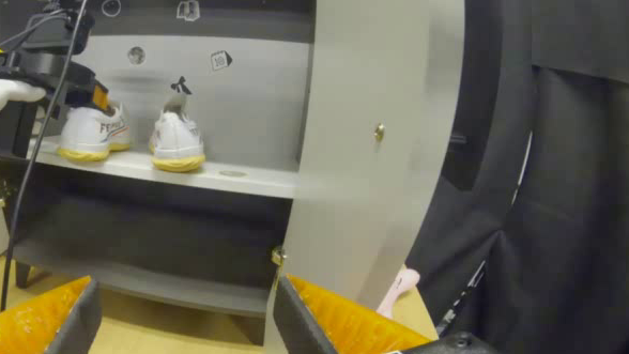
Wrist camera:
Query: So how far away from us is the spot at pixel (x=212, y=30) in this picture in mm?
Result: Depth: 567 millimetres.
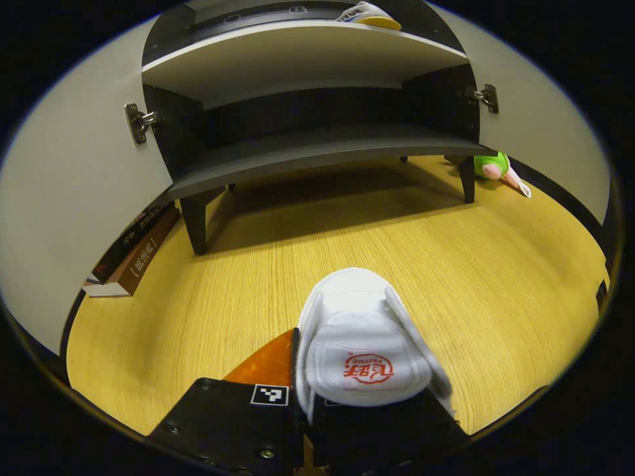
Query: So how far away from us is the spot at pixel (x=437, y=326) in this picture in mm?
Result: Depth: 157 millimetres.
